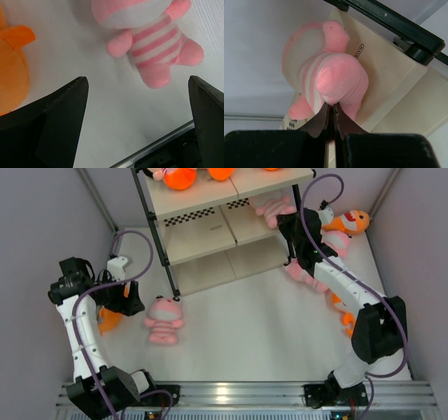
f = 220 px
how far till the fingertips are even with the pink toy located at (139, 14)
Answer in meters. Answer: 0.128 m
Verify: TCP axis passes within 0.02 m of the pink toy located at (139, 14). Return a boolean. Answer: False
